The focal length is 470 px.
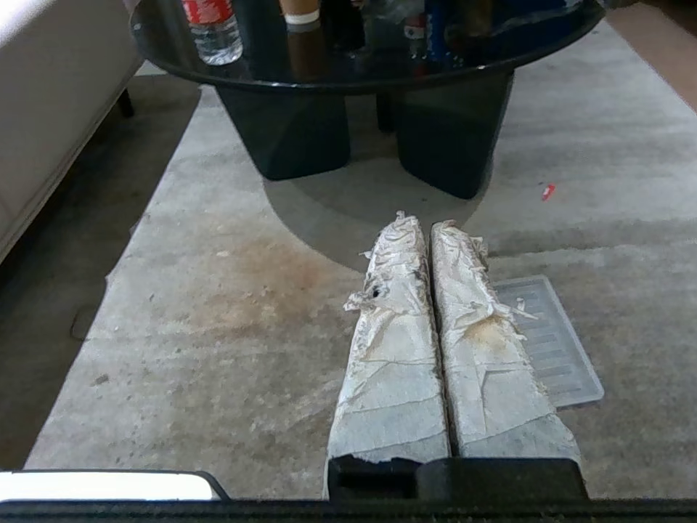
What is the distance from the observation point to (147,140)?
147.0cm

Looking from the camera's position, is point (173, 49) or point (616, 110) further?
point (616, 110)

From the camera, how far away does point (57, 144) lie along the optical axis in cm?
109.5

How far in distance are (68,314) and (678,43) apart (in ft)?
6.761

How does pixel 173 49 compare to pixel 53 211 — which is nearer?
pixel 173 49

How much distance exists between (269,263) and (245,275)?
0.193 feet

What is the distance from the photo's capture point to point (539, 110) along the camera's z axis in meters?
1.362

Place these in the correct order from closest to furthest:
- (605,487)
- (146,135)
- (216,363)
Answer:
(605,487) < (216,363) < (146,135)

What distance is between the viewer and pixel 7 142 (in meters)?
0.957

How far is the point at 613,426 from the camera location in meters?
0.701

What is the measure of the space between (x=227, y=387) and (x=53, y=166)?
0.662 meters

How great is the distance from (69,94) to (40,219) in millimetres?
327

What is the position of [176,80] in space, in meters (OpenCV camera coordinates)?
(-0.618, -0.651, 1.742)

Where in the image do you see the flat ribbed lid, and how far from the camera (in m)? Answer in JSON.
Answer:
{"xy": [554, 345], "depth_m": 0.810}

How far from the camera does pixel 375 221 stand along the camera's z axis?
1.096m

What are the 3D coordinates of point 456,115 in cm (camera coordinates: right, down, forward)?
(22.5, -30.2, 96.0)

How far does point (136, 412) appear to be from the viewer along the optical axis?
0.831m

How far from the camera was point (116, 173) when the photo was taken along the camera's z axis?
1.363 meters
